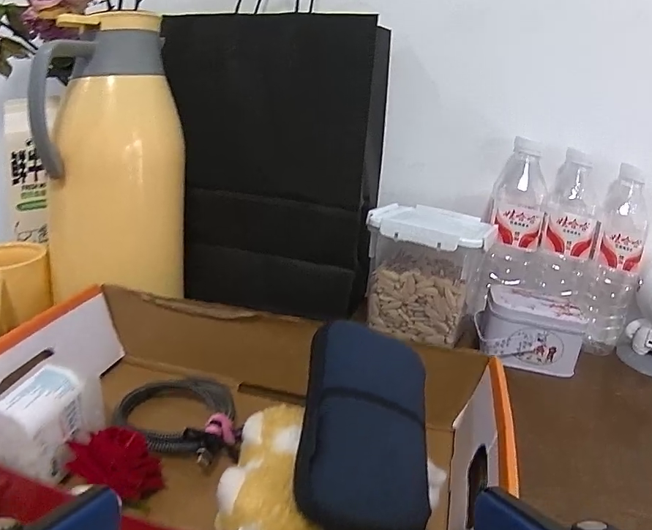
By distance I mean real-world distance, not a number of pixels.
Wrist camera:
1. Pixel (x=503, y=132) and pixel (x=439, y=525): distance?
45.9 centimeters.
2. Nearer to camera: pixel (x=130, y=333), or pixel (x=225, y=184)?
Pixel (x=130, y=333).
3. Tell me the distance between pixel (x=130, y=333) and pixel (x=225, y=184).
21.3 centimeters.
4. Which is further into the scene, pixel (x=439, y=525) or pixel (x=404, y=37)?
Pixel (x=404, y=37).
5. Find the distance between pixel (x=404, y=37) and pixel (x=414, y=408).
47.0 centimeters.
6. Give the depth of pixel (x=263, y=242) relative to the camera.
58.6 centimeters.
